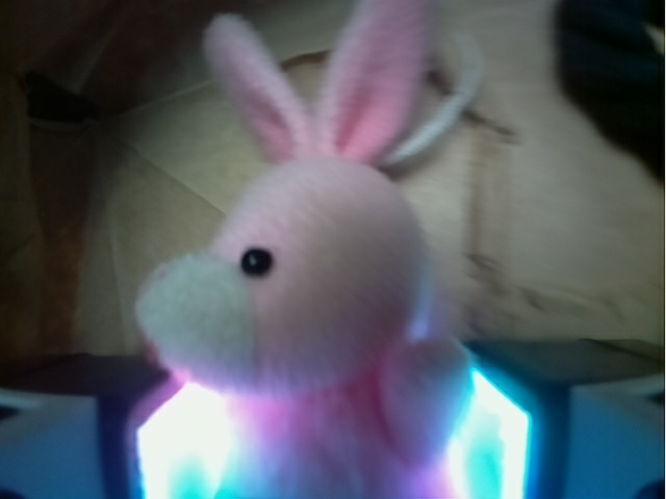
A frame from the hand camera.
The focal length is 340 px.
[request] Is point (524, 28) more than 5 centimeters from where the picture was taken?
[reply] Yes
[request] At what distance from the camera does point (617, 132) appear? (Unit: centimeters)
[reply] Looks like 6.7 centimeters.
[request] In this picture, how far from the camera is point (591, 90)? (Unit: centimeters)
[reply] I'd say 6.8 centimeters.
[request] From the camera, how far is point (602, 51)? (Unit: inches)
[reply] The depth is 2.6 inches.
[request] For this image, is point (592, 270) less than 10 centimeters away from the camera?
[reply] Yes
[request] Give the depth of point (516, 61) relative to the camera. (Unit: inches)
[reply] Approximately 2.8 inches.
